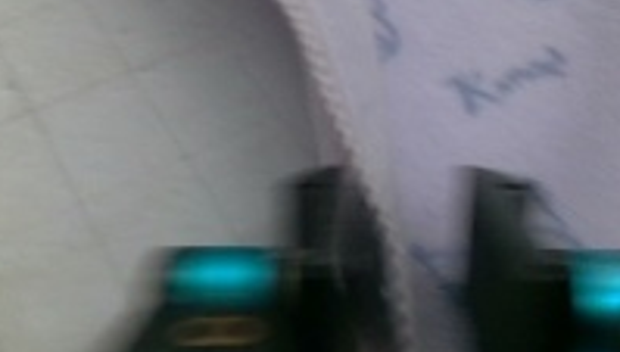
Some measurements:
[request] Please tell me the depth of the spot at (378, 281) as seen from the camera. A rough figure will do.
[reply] around 9 cm
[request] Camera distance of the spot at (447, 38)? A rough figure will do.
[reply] around 13 cm
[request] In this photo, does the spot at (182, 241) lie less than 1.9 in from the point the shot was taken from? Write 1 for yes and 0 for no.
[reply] 0
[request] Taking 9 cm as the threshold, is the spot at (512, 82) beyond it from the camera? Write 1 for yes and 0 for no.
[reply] 1
